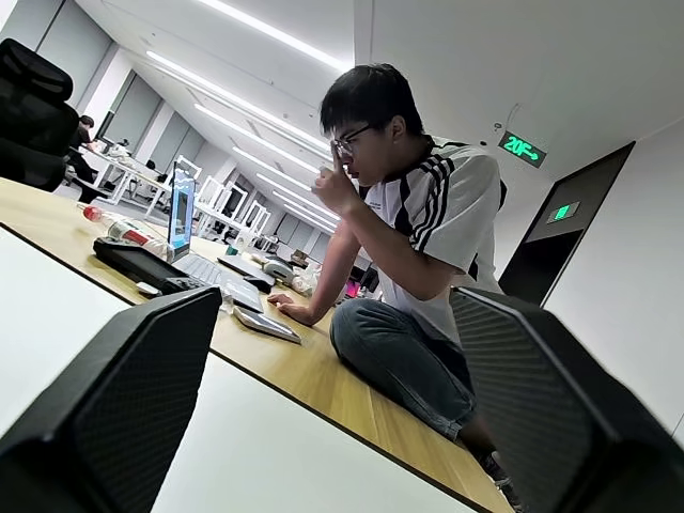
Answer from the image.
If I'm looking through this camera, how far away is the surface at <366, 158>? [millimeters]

747 mm

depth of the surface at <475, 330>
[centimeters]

8.7 cm

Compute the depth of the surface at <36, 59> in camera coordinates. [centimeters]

139.8 cm

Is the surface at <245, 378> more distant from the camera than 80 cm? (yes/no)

no

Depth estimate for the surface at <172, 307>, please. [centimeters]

7.9 cm

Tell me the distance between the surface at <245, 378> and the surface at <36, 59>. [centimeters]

190.9 cm

